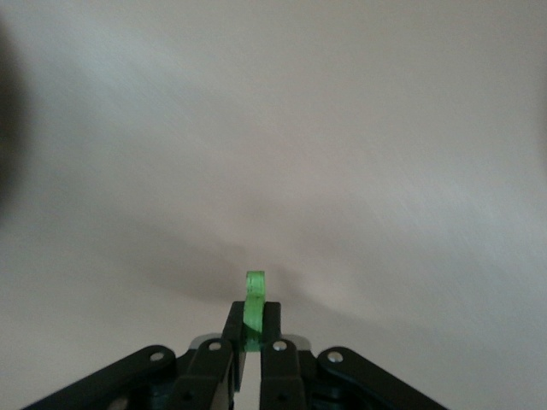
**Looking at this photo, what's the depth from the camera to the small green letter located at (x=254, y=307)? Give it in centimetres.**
14.5cm

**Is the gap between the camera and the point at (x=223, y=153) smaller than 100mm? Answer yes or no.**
No

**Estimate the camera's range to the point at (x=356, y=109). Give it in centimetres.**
17.2cm

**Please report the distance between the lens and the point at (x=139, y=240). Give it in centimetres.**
18.4cm

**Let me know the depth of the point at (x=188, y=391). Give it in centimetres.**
8.7cm

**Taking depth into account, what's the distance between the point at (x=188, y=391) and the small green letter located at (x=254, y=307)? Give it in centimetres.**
5.9cm

